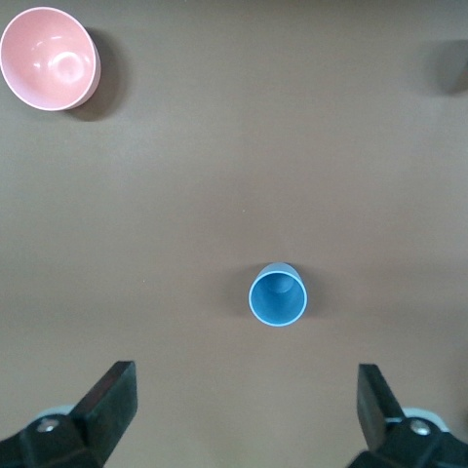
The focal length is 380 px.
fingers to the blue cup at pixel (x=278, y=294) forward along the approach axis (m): 0.428
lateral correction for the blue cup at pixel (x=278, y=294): right
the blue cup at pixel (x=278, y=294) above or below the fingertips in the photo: above
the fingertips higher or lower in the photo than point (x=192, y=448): higher
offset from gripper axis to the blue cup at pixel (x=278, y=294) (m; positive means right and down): (0.019, 0.084)
